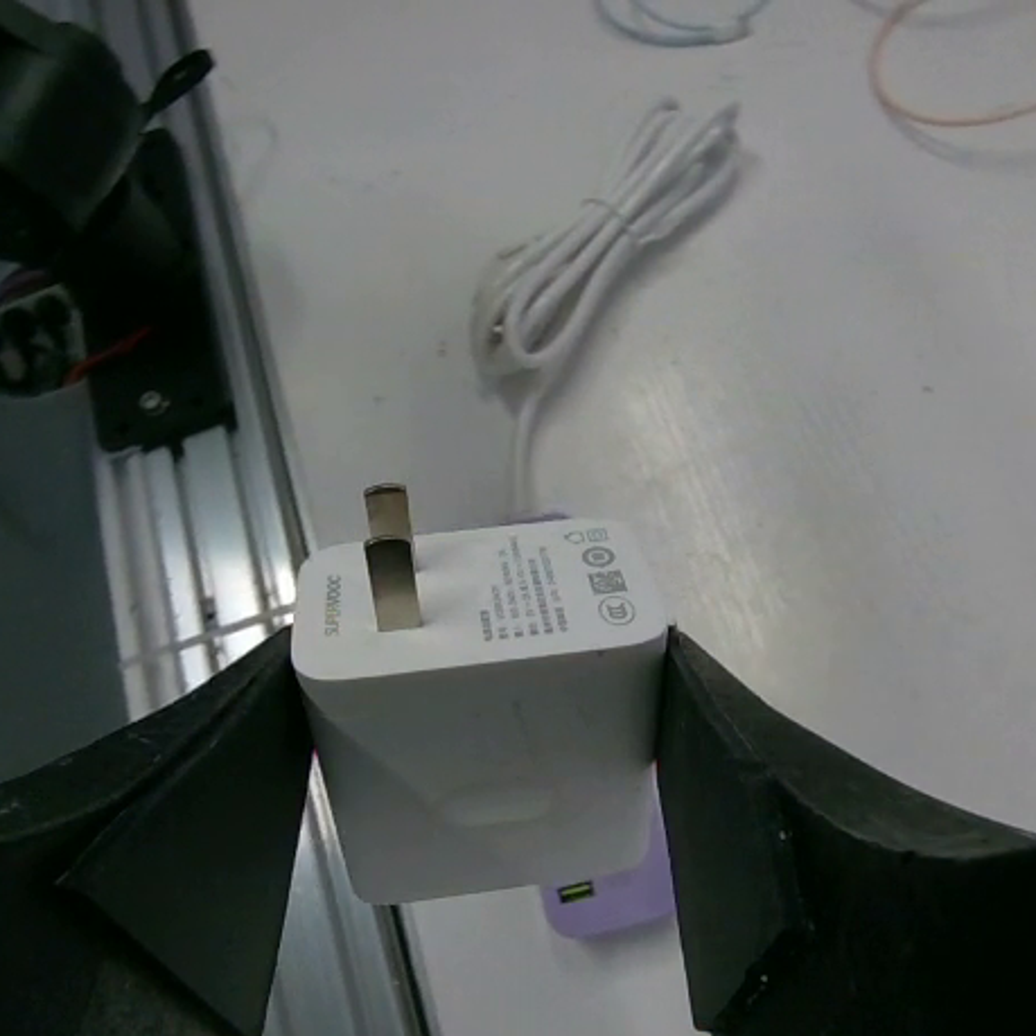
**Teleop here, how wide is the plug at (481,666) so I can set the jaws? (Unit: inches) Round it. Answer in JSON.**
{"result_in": 2}

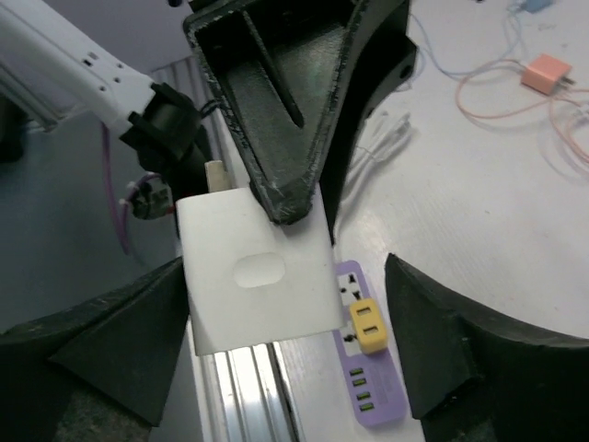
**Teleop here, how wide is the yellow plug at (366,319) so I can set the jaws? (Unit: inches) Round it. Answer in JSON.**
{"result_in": 1}

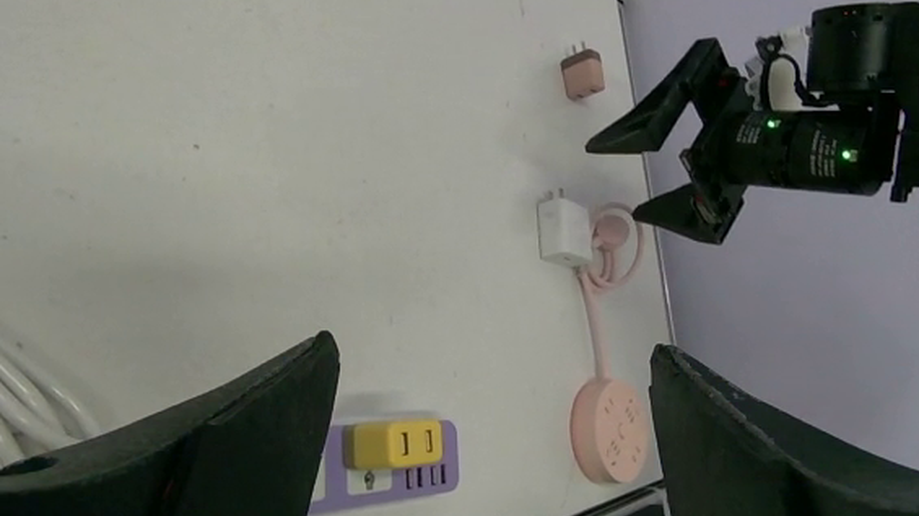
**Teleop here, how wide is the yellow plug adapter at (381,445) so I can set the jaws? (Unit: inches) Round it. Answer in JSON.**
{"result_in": 1}

